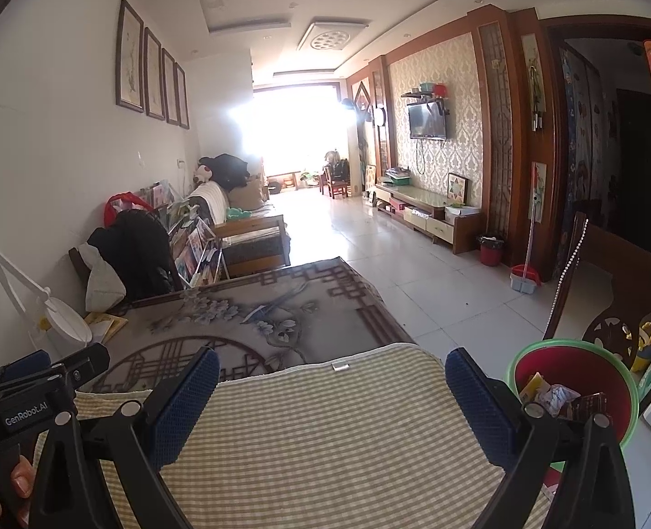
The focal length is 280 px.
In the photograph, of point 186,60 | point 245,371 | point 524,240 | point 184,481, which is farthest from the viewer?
point 186,60

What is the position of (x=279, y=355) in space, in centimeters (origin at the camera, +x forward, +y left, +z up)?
(47.1, 8.1, -15.9)

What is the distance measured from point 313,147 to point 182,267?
14.584 feet

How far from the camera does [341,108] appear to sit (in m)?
4.727

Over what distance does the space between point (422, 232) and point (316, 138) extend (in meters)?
3.121

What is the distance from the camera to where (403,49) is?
279.1 centimetres

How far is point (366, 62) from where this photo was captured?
365.6 centimetres

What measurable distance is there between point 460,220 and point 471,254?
1.158ft

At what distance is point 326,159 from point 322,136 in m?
0.586

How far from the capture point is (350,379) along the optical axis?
0.402 metres

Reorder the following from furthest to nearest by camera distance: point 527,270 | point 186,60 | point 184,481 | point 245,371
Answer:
1. point 186,60
2. point 527,270
3. point 245,371
4. point 184,481

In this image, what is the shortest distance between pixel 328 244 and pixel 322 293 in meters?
2.370

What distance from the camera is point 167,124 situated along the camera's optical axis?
191.0 cm

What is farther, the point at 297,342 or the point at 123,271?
the point at 123,271

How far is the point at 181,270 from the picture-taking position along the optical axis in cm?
123.2

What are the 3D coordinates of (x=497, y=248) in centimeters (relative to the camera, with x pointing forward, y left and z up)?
(206.8, -145.8, 15.0)

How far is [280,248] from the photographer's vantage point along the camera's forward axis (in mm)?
2153

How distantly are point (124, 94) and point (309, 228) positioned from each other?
8.946ft

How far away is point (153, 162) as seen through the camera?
5.100 feet

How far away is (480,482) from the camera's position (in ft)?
0.688

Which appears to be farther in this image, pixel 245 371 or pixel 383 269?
pixel 383 269

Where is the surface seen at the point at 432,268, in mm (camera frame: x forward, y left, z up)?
(2283, -909, -28)
